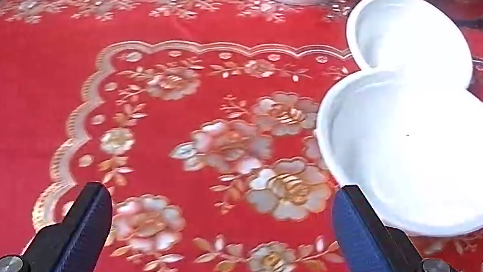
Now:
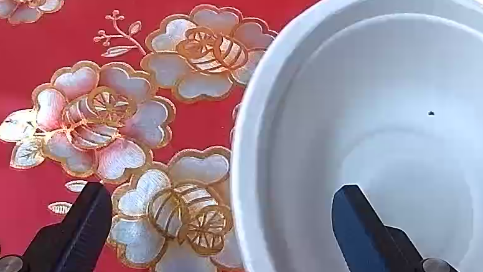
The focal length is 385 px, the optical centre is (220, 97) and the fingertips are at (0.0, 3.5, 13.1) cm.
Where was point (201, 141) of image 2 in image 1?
[289, 154]
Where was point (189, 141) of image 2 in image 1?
[282, 155]
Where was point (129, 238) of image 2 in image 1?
[258, 199]
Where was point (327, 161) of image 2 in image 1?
[353, 159]
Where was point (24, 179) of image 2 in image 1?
[193, 176]
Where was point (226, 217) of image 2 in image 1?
[307, 187]
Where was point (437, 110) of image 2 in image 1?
[410, 133]
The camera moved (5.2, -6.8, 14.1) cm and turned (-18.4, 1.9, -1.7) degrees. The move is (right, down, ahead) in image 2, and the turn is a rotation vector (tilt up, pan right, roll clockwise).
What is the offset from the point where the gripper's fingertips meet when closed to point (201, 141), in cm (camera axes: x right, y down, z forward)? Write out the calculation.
Same point in image 1: (289, 154)
Lens distortion: small
With the camera's turn undone = (289, 154) rotated by (18.4, -1.9, 1.7) degrees = (276, 31)
Parallax in y = 31 - 141 = -110 px
Pixels from centre = 31 - 97 = -66 px
Depth = (focal length · move down - pixels from centre · move ahead) / parallax = (385 · (-6.8) - (-66) · 14.1) / (-110) = (-2618 - (-930.6)) / (-110) = -1687.4 / (-110) = 15.3 cm
Right of the camera = (x - centre x) · depth / focal length = (201 - 220) · 15.3 / 385 = -0.8 cm
Down from the camera = (y - centre y) · depth / focal length = (141 - 97) · 15.3 / 385 = 1.7 cm
From the fingertips = (right, down, depth) - fingertips = (-0.8, 1.7, 15.3) - (0.0, 3.5, 13.1) = (-0.8, -1.8, 2.2) cm
Between the fingers? no
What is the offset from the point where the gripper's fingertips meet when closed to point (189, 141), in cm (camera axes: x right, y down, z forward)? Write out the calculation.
Same point in image 1: (282, 155)
Lens distortion: small
With the camera's turn undone = (282, 155) rotated by (18.4, -1.9, 1.7) degrees = (269, 32)
Parallax in y = 32 - 141 = -109 px
Pixels from centre = 32 - 97 = -65 px
Depth = (focal length · move down - pixels from centre · move ahead) / parallax = (385 · (-6.8) - (-65) · 14.1) / (-109) = (-2618 - (-916.5)) / (-109) = -1701.5 / (-109) = 15.6 cm
Right of the camera = (x - centre x) · depth / focal length = (189 - 220) · 15.6 / 385 = -1.3 cm
Down from the camera = (y - centre y) · depth / focal length = (141 - 97) · 15.6 / 385 = 1.8 cm
From the fingertips = (right, down, depth) - fingertips = (-1.3, 1.8, 15.6) - (0.0, 3.5, 13.1) = (-1.3, -1.7, 2.5) cm
Between the fingers? no
